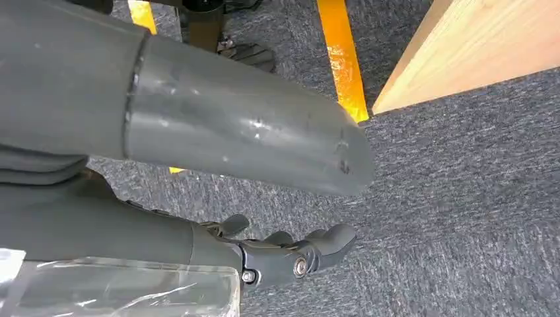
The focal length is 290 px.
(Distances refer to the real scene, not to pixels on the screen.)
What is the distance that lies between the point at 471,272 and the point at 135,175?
2.921 ft

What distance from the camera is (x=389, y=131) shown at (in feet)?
2.17

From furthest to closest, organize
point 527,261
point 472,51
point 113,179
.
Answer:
point 113,179 > point 527,261 > point 472,51

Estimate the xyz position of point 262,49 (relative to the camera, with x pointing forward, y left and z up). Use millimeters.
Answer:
(702, 44, 273)

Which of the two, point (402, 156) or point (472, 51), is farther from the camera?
point (402, 156)

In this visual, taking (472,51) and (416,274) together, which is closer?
(472,51)

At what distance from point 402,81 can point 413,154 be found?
1.102 feet

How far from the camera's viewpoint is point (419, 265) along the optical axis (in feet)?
2.17

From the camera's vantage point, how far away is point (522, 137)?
0.61 metres

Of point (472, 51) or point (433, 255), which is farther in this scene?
point (433, 255)

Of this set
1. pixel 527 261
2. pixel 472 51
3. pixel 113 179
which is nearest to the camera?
pixel 472 51

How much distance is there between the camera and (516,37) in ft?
0.93

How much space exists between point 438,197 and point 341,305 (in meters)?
0.35

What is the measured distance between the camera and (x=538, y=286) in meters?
0.62

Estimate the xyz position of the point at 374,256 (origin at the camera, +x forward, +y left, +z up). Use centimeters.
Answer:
(68.4, -22.6, -23.1)

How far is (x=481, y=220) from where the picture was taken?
0.63 m

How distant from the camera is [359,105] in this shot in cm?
67.3

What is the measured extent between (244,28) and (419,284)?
74.9 centimetres

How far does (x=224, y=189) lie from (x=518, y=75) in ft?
2.32

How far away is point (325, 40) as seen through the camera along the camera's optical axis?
26.90 inches

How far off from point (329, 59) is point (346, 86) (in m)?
0.08

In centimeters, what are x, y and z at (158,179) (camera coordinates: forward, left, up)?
(79.9, 34.1, -5.4)

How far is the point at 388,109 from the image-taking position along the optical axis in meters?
0.64
